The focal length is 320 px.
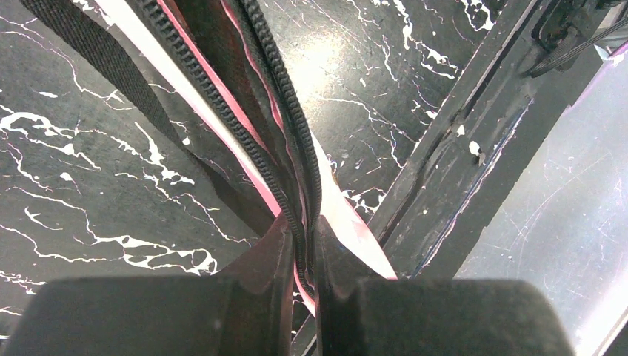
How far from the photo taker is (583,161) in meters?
0.428

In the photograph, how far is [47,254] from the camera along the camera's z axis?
0.250m

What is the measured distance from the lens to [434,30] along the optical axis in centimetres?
30.4

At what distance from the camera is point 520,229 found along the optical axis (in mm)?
422

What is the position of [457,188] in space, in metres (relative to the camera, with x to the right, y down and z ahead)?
(0.172, 0.008, 0.369)

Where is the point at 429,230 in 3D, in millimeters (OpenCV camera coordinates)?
(142, 57, 373)

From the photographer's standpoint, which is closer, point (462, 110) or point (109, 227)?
point (109, 227)

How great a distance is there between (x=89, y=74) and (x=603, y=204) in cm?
64.8

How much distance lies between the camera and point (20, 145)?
0.225 meters

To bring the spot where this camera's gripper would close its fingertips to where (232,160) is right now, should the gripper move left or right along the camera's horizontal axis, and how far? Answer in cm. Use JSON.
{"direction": "left", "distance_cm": 6.3}

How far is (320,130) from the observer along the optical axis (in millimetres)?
294

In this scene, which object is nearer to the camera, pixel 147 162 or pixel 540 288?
pixel 147 162

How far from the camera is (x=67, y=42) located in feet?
0.715

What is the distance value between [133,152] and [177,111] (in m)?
0.047

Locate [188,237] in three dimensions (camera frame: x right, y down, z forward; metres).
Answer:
(-0.105, 0.049, 0.282)

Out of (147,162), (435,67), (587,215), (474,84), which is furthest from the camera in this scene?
(587,215)

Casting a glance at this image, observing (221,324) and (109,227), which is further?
(109,227)

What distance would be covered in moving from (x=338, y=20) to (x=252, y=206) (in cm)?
17.9

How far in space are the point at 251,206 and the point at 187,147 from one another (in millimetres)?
76

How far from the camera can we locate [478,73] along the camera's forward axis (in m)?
0.336

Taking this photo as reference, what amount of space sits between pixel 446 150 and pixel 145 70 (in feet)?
0.986

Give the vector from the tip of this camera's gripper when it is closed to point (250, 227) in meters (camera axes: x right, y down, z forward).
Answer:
(-0.051, 0.025, 0.149)

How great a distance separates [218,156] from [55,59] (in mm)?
128

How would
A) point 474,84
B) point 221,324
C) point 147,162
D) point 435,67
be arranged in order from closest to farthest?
point 221,324
point 147,162
point 435,67
point 474,84

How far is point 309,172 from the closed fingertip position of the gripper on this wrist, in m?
0.043

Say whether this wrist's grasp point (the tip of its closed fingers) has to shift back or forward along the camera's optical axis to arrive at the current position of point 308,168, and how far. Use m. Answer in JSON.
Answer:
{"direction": "back", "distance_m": 0.039}

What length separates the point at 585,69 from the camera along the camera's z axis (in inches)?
14.99
